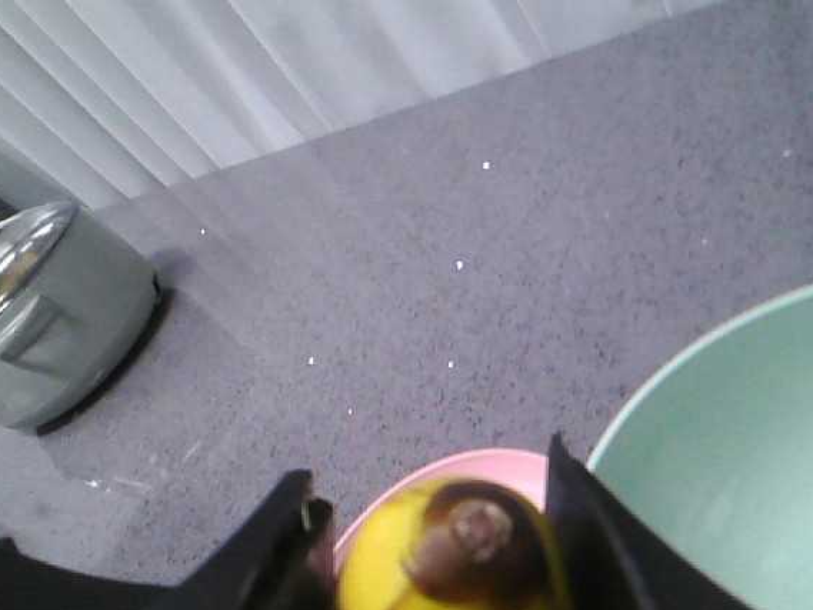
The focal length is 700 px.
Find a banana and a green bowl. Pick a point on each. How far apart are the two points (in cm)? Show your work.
Banana: at (452, 589), depth ≈ 7.9 cm
Green bowl: at (745, 453), depth ≈ 26.6 cm
Difference across the image ≈ 12.0 cm
Depth difference = 26.6 - 7.9 = 18.7 cm
Straight-line distance = √(difference across the image² + depth difference²) = √(12.0² + 18.7²) = 22.2 cm
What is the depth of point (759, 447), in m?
0.27
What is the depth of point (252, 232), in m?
0.83
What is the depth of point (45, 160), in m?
1.26
